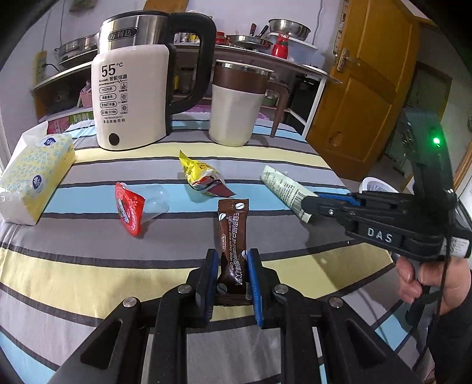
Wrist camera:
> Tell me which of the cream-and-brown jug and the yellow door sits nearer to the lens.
The cream-and-brown jug
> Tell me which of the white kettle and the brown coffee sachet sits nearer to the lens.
The brown coffee sachet
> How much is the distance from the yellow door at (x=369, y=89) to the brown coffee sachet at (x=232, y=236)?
About 1.427 m
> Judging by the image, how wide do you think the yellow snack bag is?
About 0.028 m
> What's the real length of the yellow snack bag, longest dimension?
About 0.062 m
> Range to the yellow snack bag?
About 0.166 m
